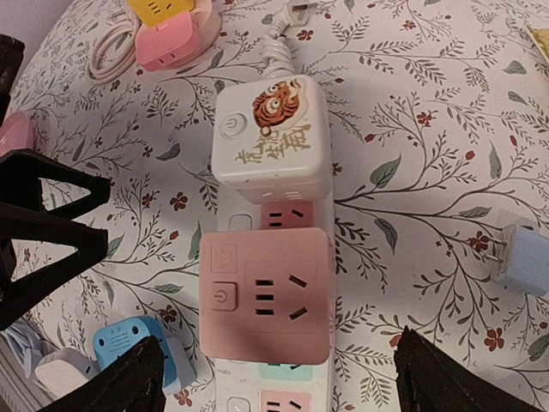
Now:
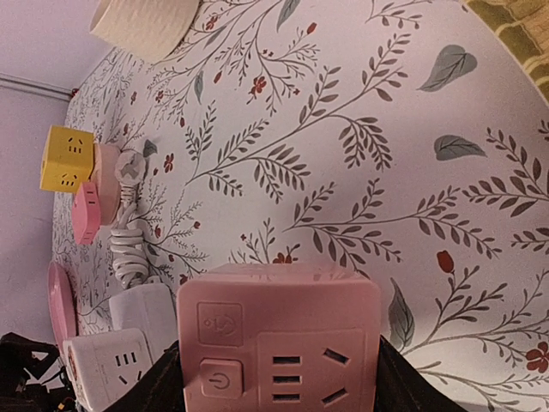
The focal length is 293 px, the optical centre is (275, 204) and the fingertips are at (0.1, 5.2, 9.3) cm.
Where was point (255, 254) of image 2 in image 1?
[402, 109]
